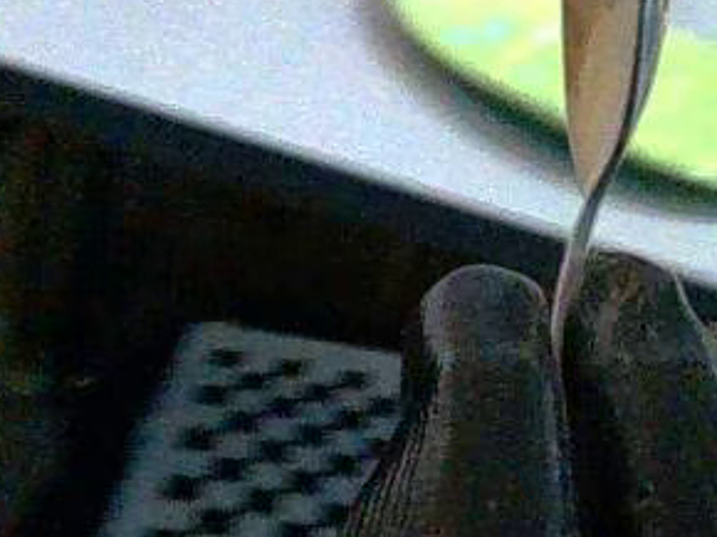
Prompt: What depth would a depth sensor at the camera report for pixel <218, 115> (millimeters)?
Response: approximately 332 mm

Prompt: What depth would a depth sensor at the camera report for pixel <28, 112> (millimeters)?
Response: approximately 317 mm

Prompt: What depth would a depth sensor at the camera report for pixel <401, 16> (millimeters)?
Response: approximately 464 mm

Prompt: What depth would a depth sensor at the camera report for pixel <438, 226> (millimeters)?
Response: approximately 323 mm

